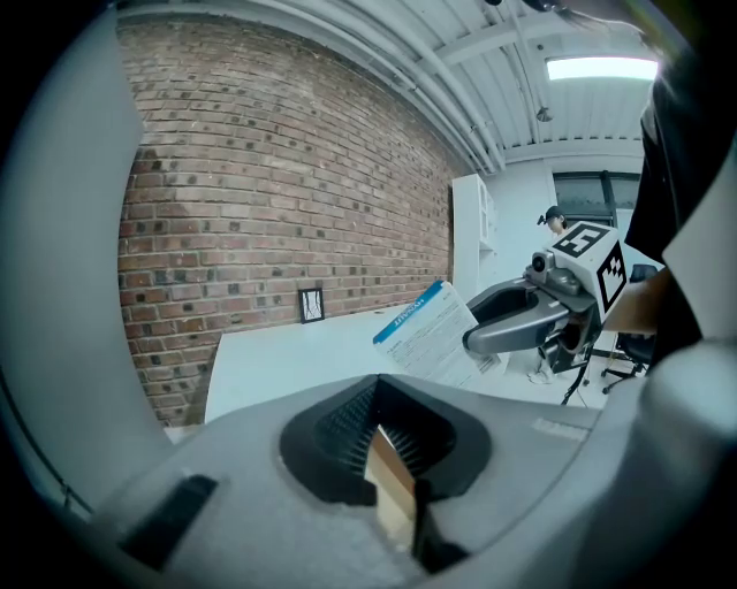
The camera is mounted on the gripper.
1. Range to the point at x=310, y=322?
~75.5 cm.
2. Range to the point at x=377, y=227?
~100.1 cm.
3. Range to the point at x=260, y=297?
~62.9 cm.
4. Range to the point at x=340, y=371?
~40.3 cm.
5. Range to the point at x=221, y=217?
~49.3 cm.
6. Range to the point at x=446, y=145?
~153.5 cm.
